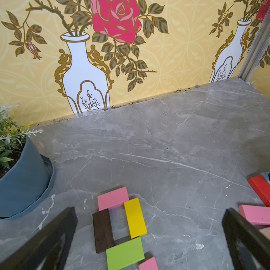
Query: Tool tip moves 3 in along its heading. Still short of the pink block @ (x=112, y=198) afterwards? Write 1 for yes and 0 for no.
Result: 1
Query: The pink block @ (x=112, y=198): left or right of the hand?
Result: left
